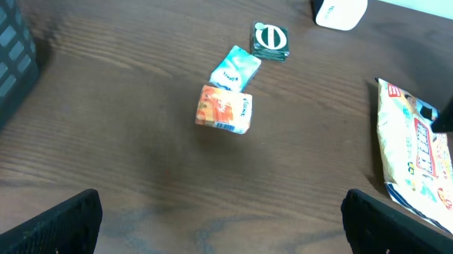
Q: If I'm looking through this camera, how far away is the small barcode?
[a] 73.1 centimetres
[b] 34.7 centimetres
A: b
Q: teleop check: sideways distance from claw to the small barcode?
A: Right by 1.3 centimetres.
Q: How much space is there between your fingertips and the orange snack packet?
[a] 12.6 centimetres
[b] 49.8 centimetres
[c] 25.1 centimetres
[d] 6.3 centimetres
A: c
